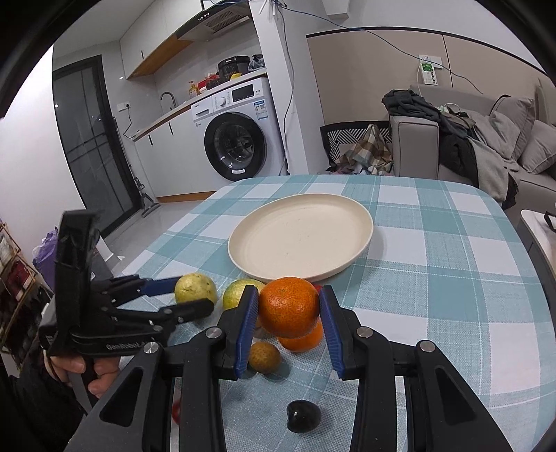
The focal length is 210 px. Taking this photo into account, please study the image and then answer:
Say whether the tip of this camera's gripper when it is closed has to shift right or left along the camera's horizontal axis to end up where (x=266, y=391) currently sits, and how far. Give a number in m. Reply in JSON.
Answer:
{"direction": "left", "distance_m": 0.019}

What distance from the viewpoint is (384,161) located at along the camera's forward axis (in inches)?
52.30

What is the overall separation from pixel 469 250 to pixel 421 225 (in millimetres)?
86

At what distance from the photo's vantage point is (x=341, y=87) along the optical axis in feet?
4.077

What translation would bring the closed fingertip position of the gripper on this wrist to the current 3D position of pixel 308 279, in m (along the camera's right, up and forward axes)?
(0.018, -0.002, 0.077)

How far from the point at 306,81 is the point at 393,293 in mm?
1426

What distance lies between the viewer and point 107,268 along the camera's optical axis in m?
1.166

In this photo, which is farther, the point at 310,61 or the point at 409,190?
the point at 310,61

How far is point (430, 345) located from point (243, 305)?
8.4 cm

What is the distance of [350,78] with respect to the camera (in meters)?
1.163

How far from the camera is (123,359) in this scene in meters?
0.181

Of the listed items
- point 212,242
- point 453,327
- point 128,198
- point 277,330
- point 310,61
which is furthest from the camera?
point 128,198

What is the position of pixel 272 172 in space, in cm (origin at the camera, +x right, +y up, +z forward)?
(-10.1, 41.9, 128.0)

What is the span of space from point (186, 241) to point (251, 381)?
0.302 m

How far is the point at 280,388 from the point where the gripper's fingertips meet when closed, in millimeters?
88

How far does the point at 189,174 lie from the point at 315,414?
76.46 inches

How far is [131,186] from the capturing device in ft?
6.077

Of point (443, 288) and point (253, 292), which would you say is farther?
point (443, 288)

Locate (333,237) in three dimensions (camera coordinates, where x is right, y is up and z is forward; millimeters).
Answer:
(62, 4, 288)

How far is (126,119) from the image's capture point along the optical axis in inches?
60.66

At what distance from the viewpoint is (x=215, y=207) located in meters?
0.479

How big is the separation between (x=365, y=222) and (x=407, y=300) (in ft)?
0.406

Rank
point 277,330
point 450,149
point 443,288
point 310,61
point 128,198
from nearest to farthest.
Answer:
1. point 277,330
2. point 443,288
3. point 450,149
4. point 310,61
5. point 128,198

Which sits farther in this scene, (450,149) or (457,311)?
(450,149)

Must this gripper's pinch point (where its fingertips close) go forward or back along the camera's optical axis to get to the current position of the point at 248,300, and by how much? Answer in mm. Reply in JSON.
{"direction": "back", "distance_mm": 29}

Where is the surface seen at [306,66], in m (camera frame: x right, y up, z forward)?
(0.123, 1.181, 1.085)

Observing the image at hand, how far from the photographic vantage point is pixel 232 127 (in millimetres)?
1268
